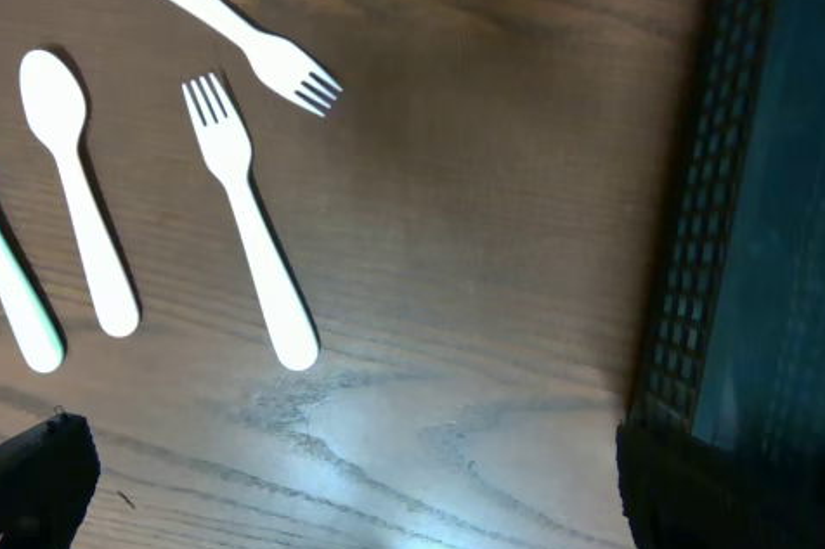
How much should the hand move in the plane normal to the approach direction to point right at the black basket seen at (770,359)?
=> Right: 21 cm; down: 10 cm.
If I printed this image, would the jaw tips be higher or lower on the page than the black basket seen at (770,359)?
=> Lower.
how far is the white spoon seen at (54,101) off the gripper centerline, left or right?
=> Left: 16 cm.
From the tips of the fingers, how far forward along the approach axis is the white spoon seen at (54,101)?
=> ~24 cm.
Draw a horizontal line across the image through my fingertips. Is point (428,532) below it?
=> Yes.
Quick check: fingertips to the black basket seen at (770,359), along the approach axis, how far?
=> ~15 cm.
